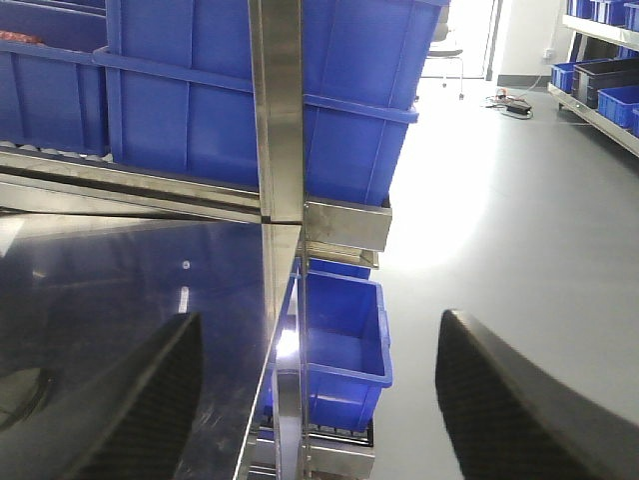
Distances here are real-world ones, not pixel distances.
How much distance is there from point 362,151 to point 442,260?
1.582 m

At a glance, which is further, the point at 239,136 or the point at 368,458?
the point at 368,458

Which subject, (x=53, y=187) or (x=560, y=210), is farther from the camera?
(x=560, y=210)

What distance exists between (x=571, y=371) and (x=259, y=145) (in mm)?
1435

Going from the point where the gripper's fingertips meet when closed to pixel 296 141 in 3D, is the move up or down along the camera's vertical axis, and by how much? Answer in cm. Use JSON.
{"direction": "up", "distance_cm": 14.0}

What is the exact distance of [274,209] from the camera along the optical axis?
2.329 feet

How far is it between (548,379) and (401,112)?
0.669 metres

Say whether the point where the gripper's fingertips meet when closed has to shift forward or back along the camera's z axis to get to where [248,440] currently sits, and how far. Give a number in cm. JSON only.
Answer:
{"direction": "forward", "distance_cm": 26.7}

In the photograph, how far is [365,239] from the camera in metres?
0.779

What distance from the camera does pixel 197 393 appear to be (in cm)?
11.3

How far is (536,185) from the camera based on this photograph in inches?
118.67

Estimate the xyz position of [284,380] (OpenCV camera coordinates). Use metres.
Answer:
(-0.056, 0.246, 0.781)

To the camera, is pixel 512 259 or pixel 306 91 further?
pixel 512 259

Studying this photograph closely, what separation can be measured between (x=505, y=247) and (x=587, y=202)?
0.802 m

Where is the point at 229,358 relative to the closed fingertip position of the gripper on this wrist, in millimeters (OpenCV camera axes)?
(-85, 96, 346)

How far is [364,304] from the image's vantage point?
133.0 cm

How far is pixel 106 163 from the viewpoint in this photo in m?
0.768

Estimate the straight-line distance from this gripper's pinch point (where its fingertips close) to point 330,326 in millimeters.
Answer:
1285

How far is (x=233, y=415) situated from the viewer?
0.407 meters

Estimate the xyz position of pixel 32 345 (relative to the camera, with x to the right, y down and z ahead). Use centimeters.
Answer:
(-27.5, 11.6, 47.8)

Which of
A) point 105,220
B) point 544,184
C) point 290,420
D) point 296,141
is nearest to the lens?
point 296,141

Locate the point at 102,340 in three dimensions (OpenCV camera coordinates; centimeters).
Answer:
(-21.3, 11.4, 48.8)

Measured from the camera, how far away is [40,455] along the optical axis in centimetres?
6.3

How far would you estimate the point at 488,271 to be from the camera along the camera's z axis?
2.157m

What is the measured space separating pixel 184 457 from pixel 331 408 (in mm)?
733

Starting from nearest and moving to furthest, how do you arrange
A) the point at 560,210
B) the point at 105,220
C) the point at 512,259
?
the point at 105,220 → the point at 512,259 → the point at 560,210

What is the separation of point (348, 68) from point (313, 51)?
0.184 feet
